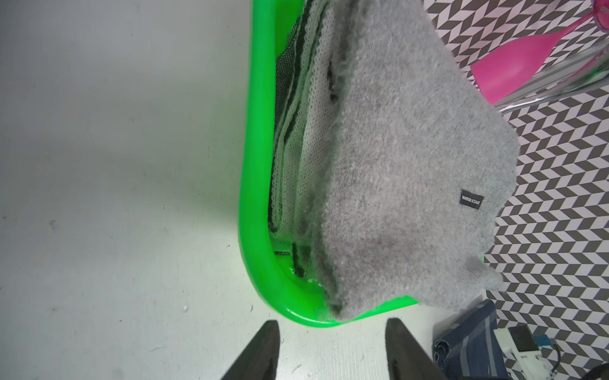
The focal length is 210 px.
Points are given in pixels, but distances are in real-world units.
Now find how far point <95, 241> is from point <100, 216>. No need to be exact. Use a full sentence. The actual distance between point <100, 216> and point <95, 241> is close to 16 millimeters.
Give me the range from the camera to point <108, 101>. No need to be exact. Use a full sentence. From the lens, point <108, 101> is about 163 millimeters away.
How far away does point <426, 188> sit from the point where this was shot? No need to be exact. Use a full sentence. Seen from the camera, point <426, 188> lies at a depth of 202 millimeters.
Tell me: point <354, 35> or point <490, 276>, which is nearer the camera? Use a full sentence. Between point <490, 276> and point <354, 35>, the nearer to the camera turns out to be point <354, 35>.
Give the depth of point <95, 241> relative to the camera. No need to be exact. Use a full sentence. In camera coordinates, point <95, 241> has a depth of 146 millimeters.
